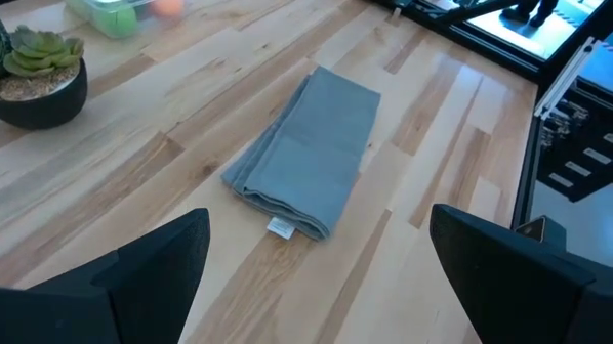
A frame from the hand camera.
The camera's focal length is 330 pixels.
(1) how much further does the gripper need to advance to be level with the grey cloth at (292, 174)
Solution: 9.4 in forward.
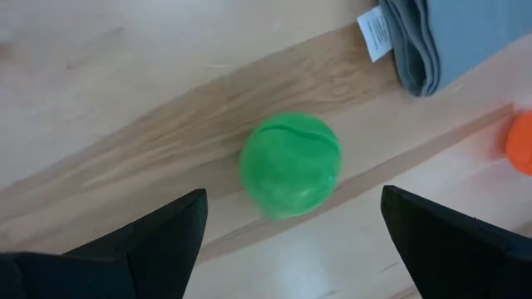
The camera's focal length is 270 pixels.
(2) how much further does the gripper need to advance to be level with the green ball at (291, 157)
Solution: 0.5 in forward.
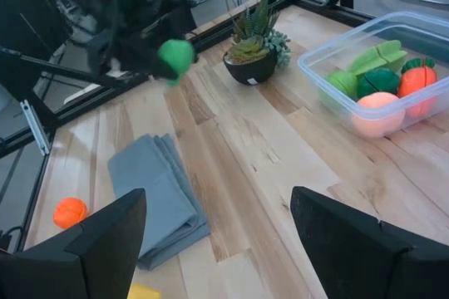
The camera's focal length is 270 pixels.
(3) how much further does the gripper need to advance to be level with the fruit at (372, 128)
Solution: 8.5 in forward.
